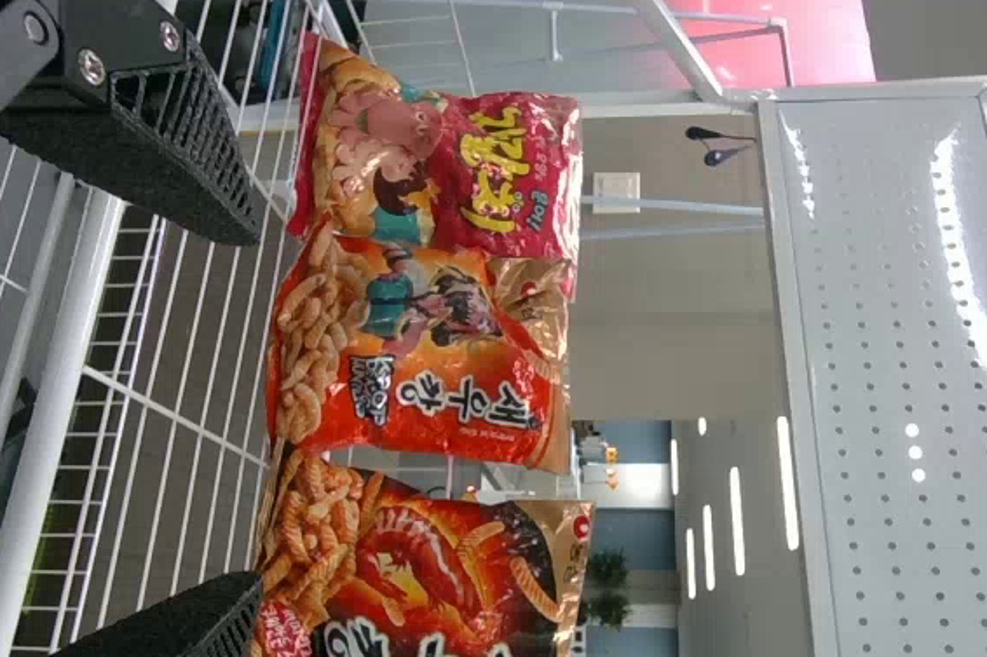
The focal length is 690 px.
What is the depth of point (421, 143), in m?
0.478
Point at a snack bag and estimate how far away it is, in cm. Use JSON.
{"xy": [400, 352], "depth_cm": 44.6}
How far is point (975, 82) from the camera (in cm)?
56.5
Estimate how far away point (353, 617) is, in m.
0.396
